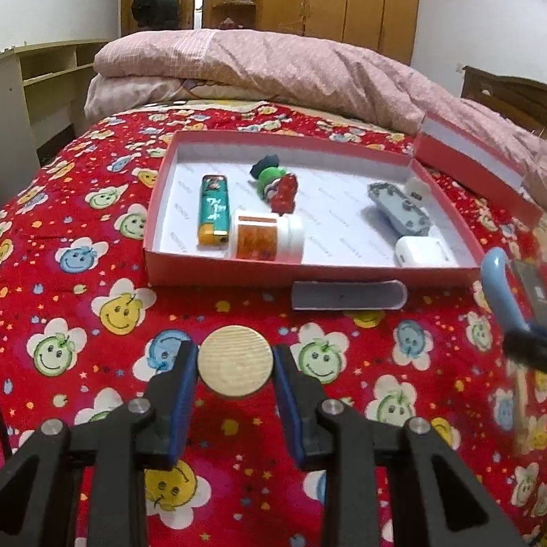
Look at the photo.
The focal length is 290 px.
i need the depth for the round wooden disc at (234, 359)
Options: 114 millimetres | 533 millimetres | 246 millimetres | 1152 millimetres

114 millimetres

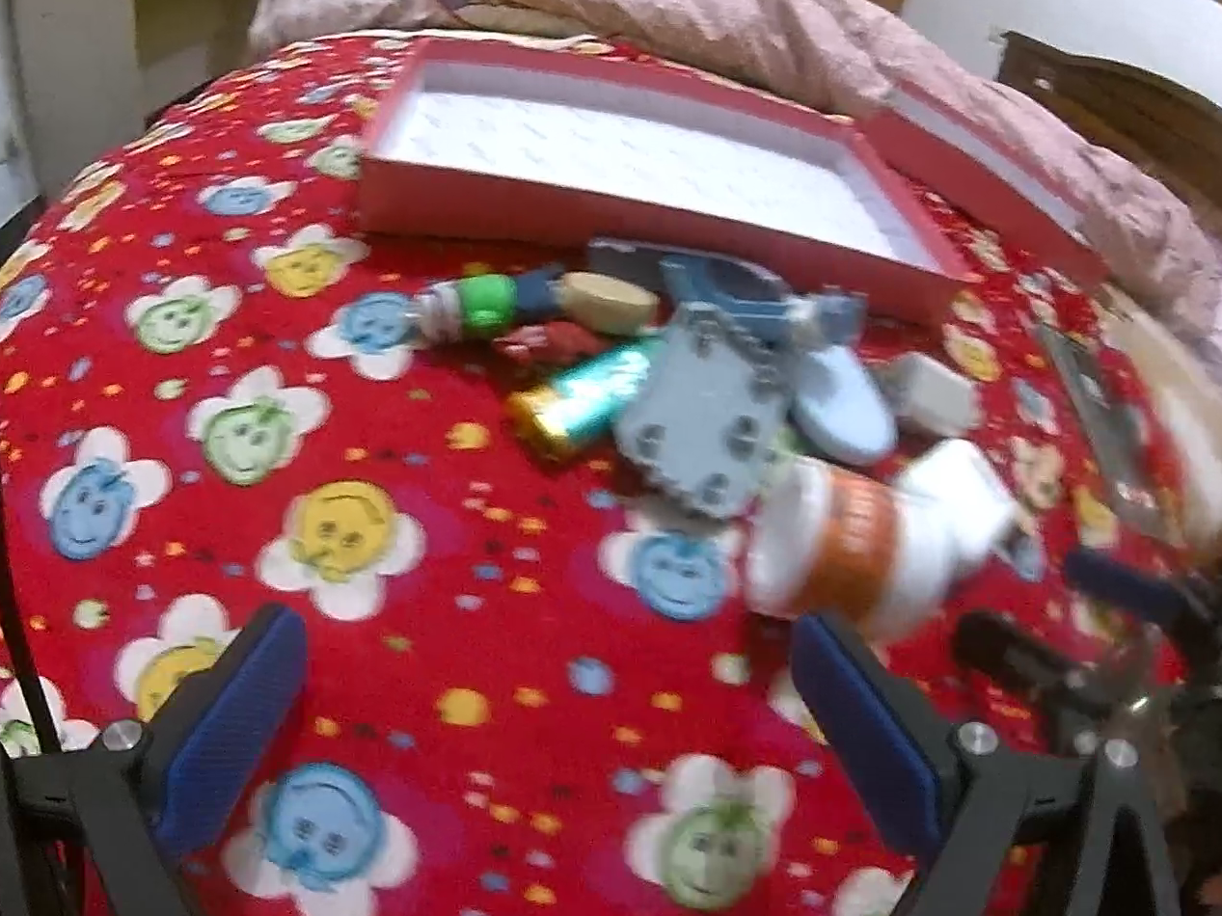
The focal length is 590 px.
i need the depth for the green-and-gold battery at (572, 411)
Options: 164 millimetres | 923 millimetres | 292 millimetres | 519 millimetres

164 millimetres

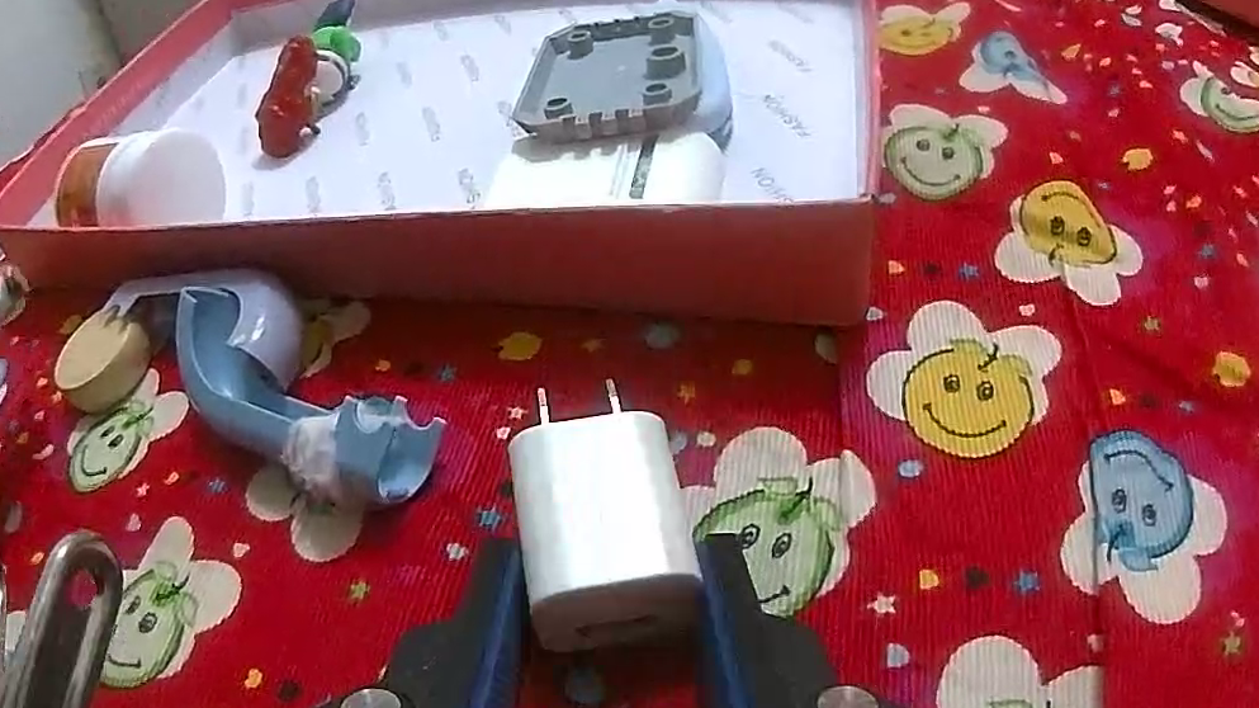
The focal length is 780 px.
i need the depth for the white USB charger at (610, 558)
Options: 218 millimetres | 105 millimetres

105 millimetres

